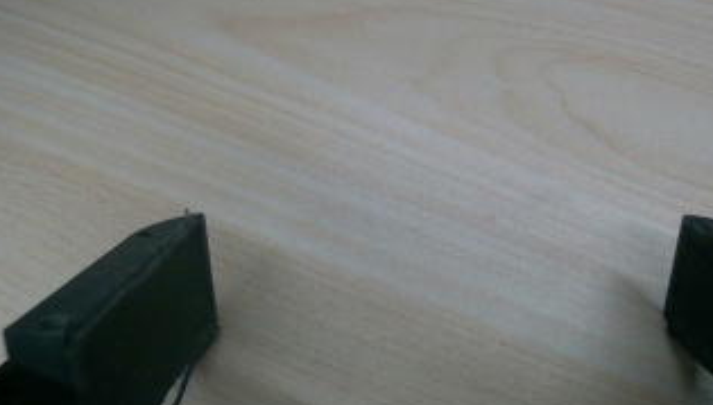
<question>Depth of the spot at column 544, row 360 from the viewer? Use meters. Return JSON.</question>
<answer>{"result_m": 0.093}</answer>
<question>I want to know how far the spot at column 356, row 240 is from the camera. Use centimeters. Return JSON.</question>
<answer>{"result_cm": 10.8}</answer>
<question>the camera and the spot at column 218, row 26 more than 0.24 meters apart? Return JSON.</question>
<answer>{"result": false}</answer>
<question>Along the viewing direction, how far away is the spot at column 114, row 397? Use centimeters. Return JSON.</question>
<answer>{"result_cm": 6.3}</answer>
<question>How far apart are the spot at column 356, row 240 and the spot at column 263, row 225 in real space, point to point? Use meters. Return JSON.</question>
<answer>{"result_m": 0.021}</answer>
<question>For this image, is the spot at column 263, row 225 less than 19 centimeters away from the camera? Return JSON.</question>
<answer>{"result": true}</answer>
